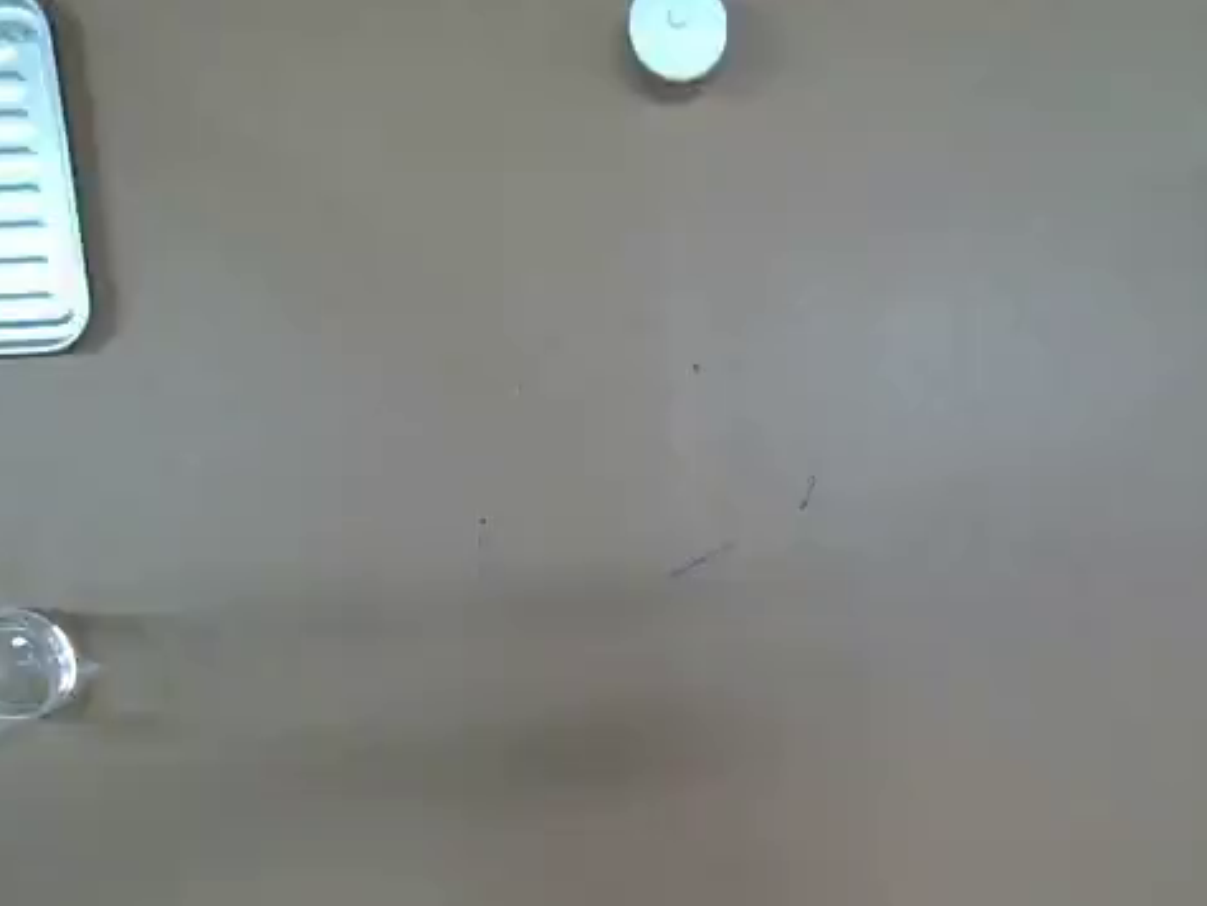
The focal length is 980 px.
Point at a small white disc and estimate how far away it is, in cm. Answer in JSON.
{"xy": [676, 26], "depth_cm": 50.9}
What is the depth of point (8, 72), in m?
0.548
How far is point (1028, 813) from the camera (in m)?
0.606
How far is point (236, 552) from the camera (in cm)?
58.9
